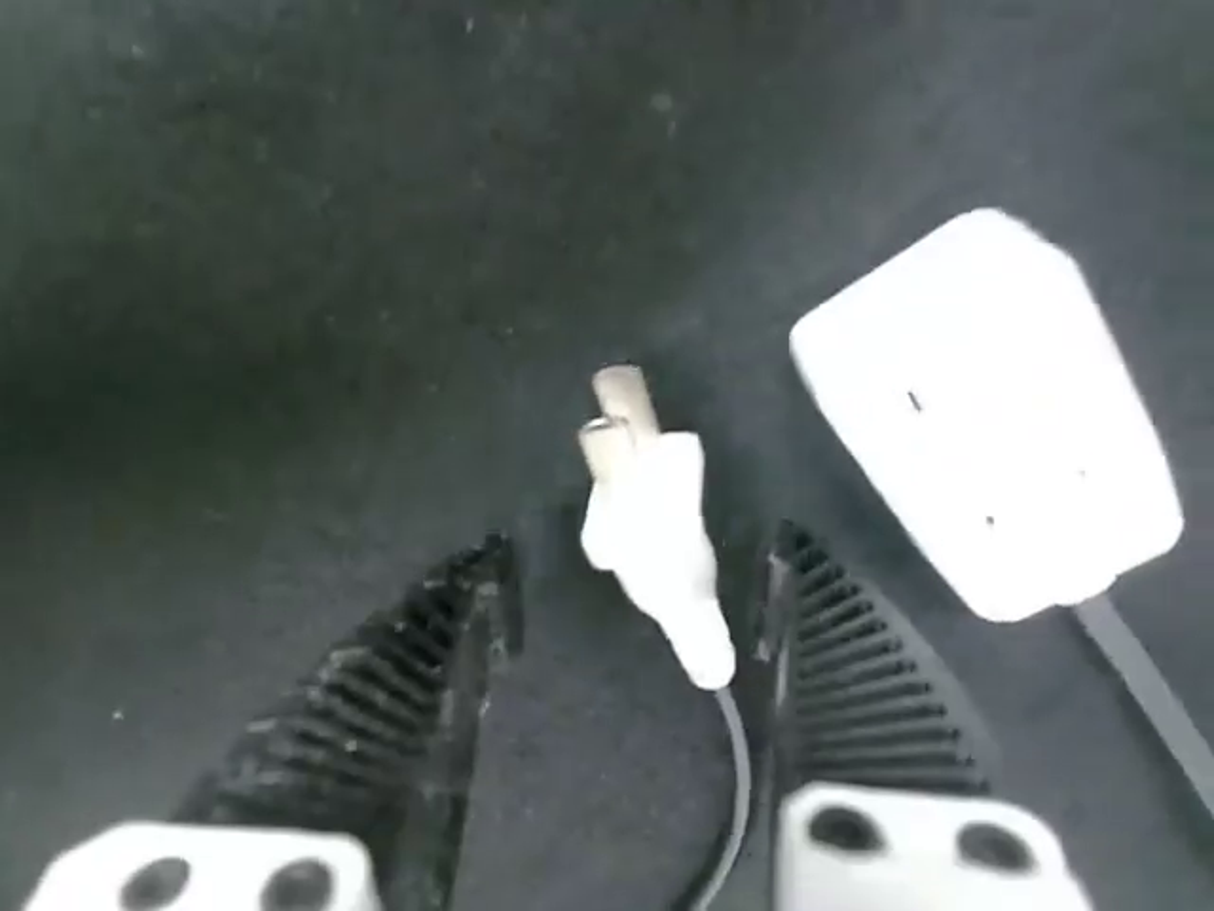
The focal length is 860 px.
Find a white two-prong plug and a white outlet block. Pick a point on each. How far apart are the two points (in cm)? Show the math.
White two-prong plug: pixel (645, 519), depth ≈ 12.0 cm
White outlet block: pixel (987, 407), depth ≈ 10.7 cm
Offset across the image ≈ 4.4 cm
Depth offset = 12.0 − 10.7 = 1.3 cm
Distance = √(offset across the image² + depth offset²) = √(4.4² + 1.3²) = 4.6 cm
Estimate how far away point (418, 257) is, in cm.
11.5
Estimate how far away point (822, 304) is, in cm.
11.6
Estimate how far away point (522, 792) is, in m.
0.16
